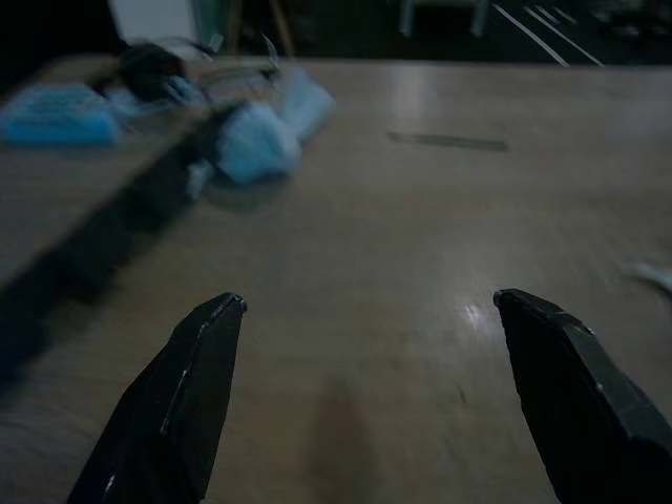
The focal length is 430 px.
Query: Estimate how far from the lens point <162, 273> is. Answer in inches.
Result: Point <162, 273> is at a depth of 9.1 inches.
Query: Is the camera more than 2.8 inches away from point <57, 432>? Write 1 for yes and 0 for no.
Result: 1
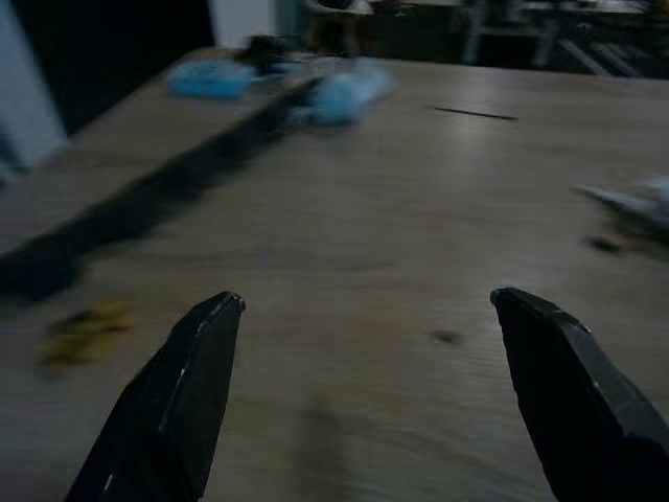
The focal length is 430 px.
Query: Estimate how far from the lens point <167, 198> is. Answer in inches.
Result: Point <167, 198> is at a depth of 11.9 inches.
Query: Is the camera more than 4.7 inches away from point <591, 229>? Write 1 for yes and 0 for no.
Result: 1
